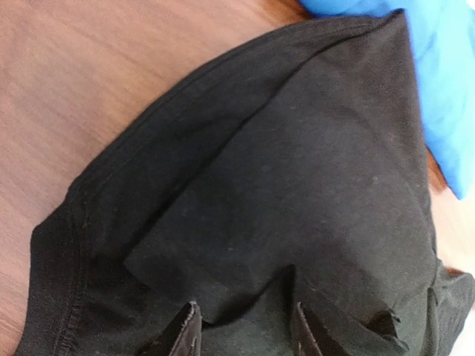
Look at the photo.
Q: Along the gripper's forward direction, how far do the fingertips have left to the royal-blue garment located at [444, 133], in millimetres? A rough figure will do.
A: 84
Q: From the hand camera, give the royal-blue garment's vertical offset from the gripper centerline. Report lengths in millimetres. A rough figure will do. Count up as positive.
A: 63
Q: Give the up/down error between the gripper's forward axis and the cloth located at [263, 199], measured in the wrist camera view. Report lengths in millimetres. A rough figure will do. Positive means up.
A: 31
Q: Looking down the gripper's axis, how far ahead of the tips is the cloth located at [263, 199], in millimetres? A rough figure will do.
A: 43
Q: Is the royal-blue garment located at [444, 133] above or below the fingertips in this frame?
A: above
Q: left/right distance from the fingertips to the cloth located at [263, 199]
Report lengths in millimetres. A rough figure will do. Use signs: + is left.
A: -8
